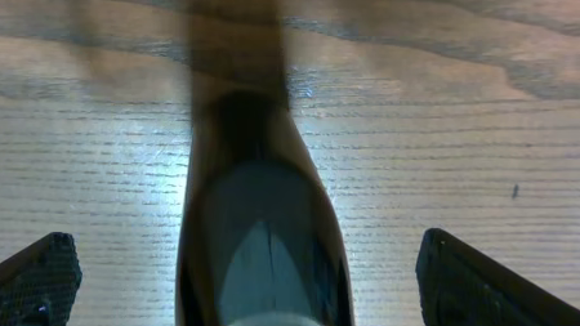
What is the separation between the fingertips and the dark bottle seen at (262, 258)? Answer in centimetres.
Approx. 3 centimetres

